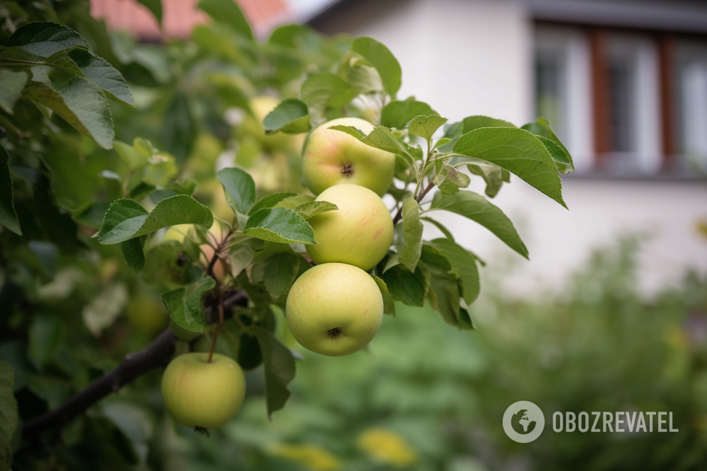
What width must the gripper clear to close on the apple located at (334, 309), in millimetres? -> 68
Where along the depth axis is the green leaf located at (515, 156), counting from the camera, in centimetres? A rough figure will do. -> 60
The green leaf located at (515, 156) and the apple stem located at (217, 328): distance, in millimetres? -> 265
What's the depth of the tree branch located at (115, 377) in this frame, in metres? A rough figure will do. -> 0.72
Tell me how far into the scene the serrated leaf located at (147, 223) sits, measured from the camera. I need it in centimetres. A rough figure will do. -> 59
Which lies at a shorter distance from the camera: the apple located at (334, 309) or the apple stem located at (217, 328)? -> apple
